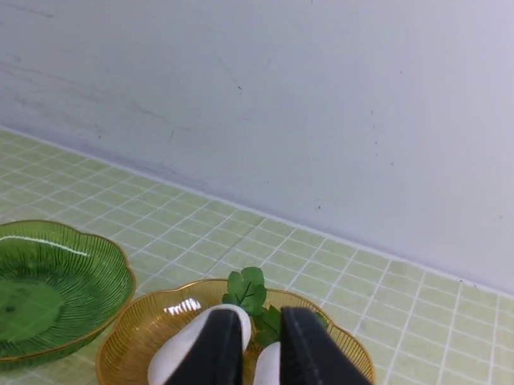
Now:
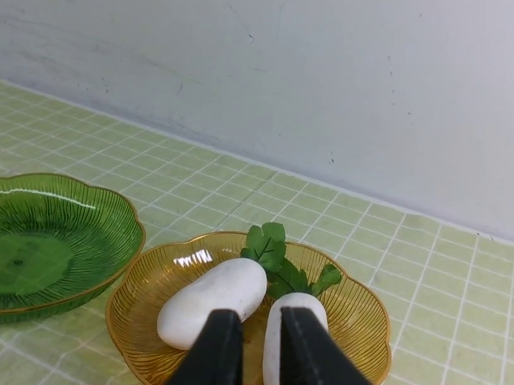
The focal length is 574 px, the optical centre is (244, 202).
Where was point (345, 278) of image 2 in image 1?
[331, 325]
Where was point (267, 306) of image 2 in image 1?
[255, 354]
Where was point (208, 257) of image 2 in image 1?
[197, 305]
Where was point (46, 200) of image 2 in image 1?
[38, 246]
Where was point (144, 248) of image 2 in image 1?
[135, 295]
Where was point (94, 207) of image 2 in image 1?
[85, 253]
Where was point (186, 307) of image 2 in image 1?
[176, 356]
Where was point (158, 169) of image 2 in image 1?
[149, 215]
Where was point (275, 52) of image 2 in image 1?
[264, 103]
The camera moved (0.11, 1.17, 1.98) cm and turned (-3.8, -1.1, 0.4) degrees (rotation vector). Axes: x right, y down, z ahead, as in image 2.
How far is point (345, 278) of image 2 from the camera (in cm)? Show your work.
In image 1: (331, 325)
Lens distortion: small
Corrected for the turn = (331, 325) rotated by (3.8, 1.1, -0.4) degrees = (342, 285)
Parallax in y = 285 - 278 = 7 px, too small to triangulate
Depth ≈ 58.2 cm
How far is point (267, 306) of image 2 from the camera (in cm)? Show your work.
In image 1: (255, 354)
Lens distortion: small
Corrected for the turn = (255, 354) rotated by (3.8, 1.1, -0.4) degrees = (267, 314)
Parallax in y = 314 - 306 = 8 px, too small to triangulate
Depth ≈ 57.7 cm
